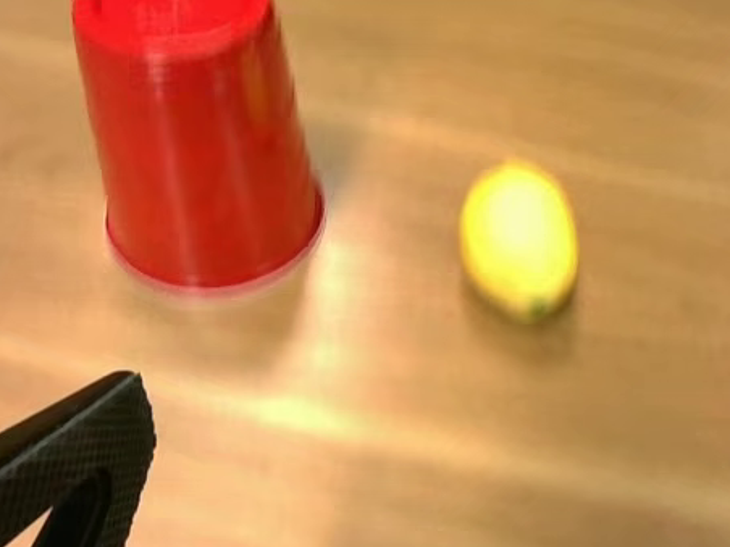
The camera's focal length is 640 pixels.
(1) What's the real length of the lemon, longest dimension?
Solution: 6.8 centimeters end to end.
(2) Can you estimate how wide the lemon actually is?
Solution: Roughly 4.7 centimeters.
